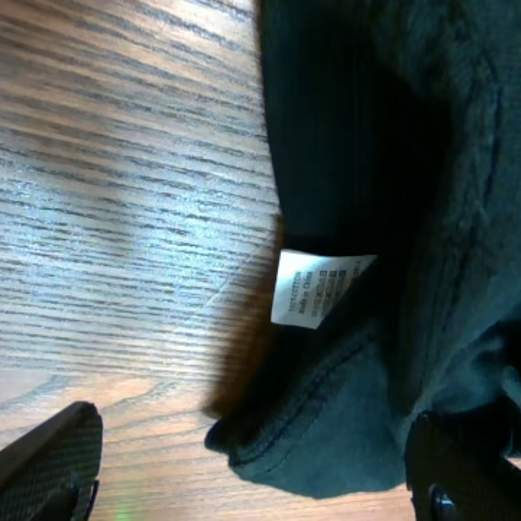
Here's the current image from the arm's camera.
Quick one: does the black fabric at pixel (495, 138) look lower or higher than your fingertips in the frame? In the frame, the black fabric at pixel (495, 138) appears higher than the fingertips.
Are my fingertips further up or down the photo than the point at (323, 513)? In the photo, the fingertips appear further up.
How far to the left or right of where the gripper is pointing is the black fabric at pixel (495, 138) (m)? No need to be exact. Close to 0.04 meters right.
